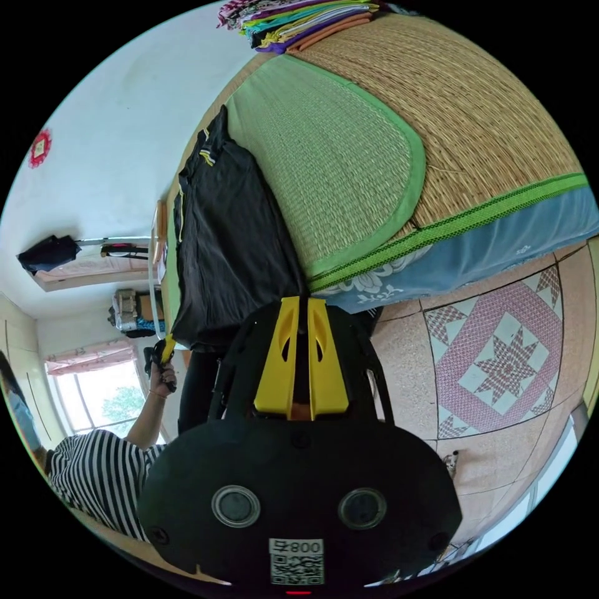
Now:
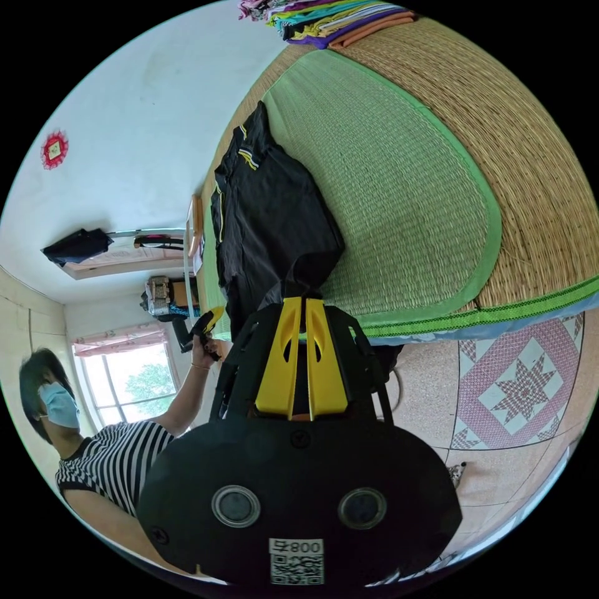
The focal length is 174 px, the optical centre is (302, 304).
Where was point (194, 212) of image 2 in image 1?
[159, 218]
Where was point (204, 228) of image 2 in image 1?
[167, 233]
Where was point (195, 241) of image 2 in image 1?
[159, 247]
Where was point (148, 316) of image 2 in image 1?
[116, 331]
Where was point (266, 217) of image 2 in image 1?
[217, 205]
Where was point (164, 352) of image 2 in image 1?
[135, 373]
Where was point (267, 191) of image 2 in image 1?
[219, 182]
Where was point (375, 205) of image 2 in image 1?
[305, 167]
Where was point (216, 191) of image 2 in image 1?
[178, 194]
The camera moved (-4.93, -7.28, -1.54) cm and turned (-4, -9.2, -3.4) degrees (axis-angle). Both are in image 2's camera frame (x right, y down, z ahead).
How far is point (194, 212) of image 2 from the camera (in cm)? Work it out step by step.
In image 1: (159, 218)
Lens distortion: too large to triangulate
Depth ≈ 103.7 cm
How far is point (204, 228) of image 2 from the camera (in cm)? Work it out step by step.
In image 1: (167, 233)
Lens distortion: too large to triangulate
Depth ≈ 105.6 cm
